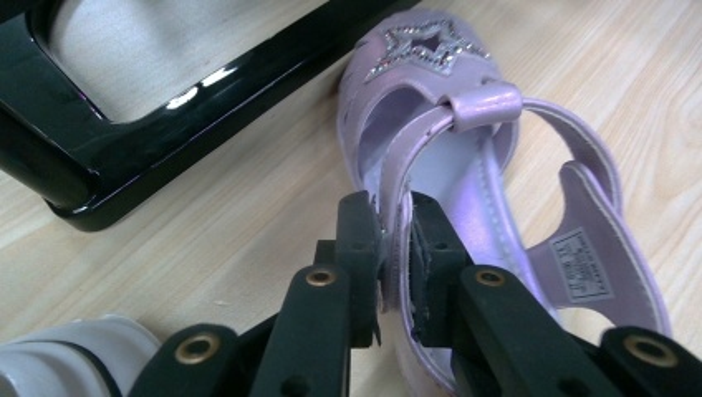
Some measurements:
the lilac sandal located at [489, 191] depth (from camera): 138 millimetres
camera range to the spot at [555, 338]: 56 millimetres
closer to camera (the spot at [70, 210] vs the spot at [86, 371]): The spot at [86, 371]
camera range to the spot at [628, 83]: 190 millimetres
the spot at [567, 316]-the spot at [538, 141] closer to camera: The spot at [567, 316]
